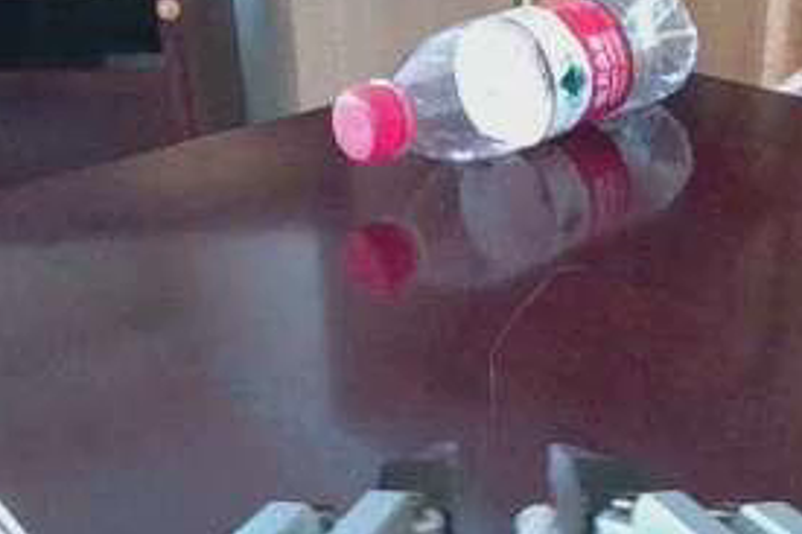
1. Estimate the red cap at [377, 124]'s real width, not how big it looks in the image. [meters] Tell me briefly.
The red cap at [377, 124] has a width of 0.033m.
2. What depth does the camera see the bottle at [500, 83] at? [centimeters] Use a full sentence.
Looking through the camera, the bottle at [500, 83] is about 51.1cm away.
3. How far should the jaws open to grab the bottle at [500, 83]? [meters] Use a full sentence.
Side to side, the width of the bottle at [500, 83] is about 0.059m.
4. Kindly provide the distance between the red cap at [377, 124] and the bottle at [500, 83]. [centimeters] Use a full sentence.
The segment joining the red cap at [377, 124] and the bottle at [500, 83] has a length of 7.1cm.
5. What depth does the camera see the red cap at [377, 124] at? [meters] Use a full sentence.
Looking through the camera, the red cap at [377, 124] is about 0.467m away.
